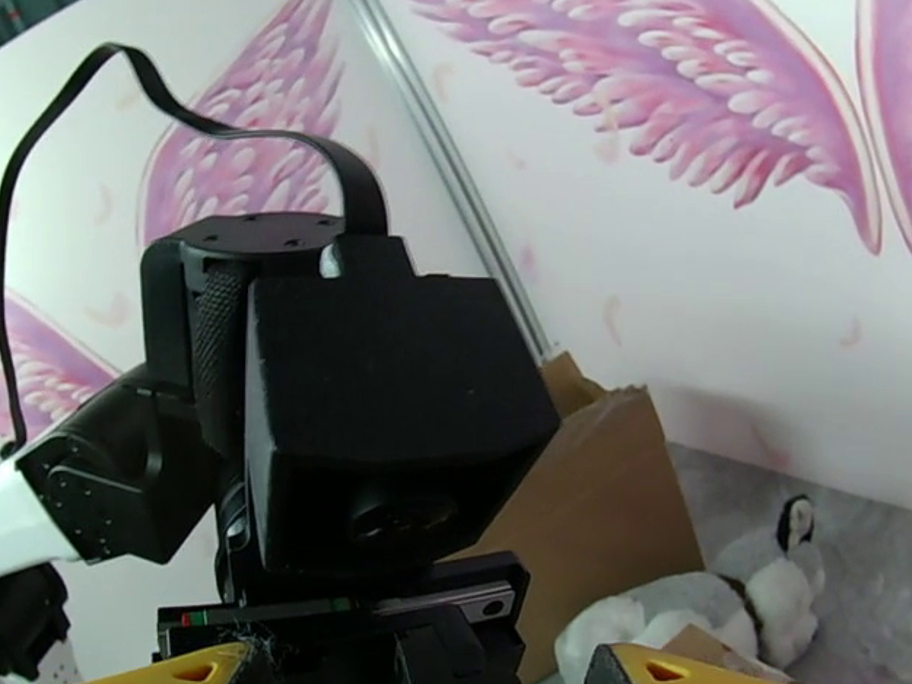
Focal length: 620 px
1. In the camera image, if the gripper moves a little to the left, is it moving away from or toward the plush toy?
away from
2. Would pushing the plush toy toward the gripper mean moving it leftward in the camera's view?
yes
